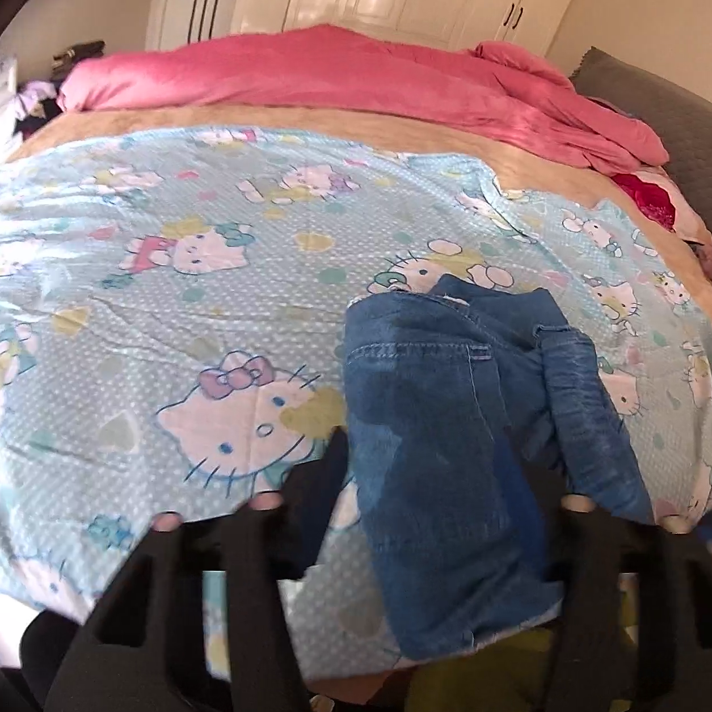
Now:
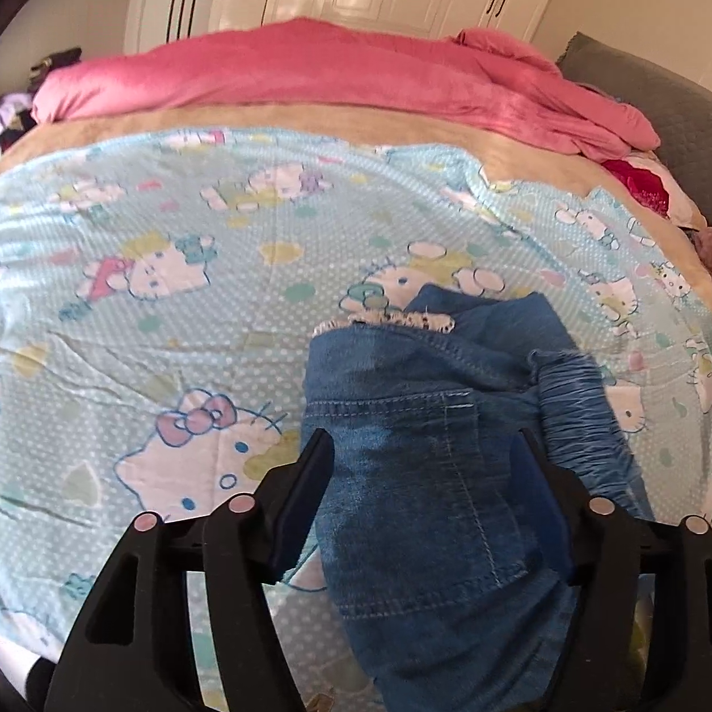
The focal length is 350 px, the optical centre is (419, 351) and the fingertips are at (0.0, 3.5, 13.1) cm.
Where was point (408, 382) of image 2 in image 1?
[439, 334]
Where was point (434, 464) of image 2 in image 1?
[460, 411]
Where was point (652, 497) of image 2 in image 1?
[645, 474]
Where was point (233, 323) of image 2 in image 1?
[272, 298]
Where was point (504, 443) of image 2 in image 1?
[516, 399]
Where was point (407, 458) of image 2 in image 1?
[436, 404]
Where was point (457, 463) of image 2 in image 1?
[481, 410]
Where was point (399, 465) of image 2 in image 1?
[429, 410]
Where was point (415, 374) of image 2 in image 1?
[444, 330]
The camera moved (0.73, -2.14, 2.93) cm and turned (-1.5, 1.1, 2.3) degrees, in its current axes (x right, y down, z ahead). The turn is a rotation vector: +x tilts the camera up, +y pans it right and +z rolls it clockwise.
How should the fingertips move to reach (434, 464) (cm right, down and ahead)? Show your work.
In image 1: (460, 411)
Lens distortion: small
Without the rotation = (460, 411) rotated by (1.5, -1.1, -2.3) degrees = (455, 400)
Parallax in y = 400 - 464 = -64 px
Pixels from centre = 400 - 351 = 49 px
Depth = (focal length · move down - pixels from centre · move ahead) / parallax = (350 · (-2.14) - 49 · 2.93) / (-64) = (-749 - 143.57) / (-64) = -892.57 / (-64) = 13.9 cm
Right of the camera ≈ 0.6 cm
Down from the camera ≈ 4.7 cm
Offset = (right, down, depth) - fingertips = (0.6, 4.7, 13.9) - (0.0, 3.5, 13.1) = (0.6, 1.2, 0.8) cm
Would the fingertips close on that exact spot? maybe
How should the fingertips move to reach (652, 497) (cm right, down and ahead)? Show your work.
In image 1: (645, 474)
Lens distortion: too large to triangulate
Depth by eye ≈ 19.5 cm
Right of the camera ≈ 16.8 cm
Down from the camera ≈ 10.5 cm
Offset = (right, down, depth) - fingertips = (16.8, 10.5, 19.5) - (0.0, 3.5, 13.1) = (16.8, 7.0, 6.4) cm
Would the fingertips close on that exact spot? no
